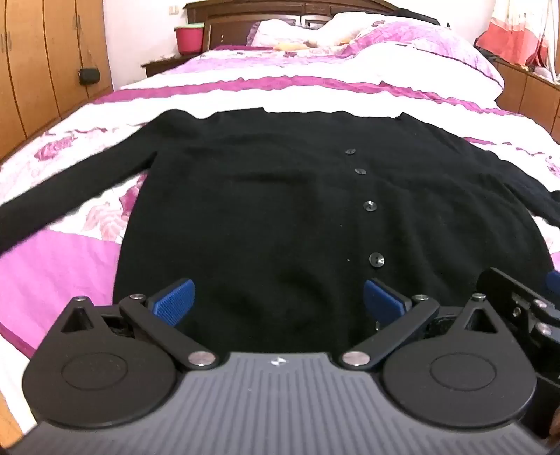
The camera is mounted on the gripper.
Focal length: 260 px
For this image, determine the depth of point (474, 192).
24.1 cm, roughly.
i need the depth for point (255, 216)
About 22.0 cm.
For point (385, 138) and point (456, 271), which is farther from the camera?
point (385, 138)
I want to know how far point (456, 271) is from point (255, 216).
Just about 17.8 cm.
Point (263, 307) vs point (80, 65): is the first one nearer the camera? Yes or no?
yes
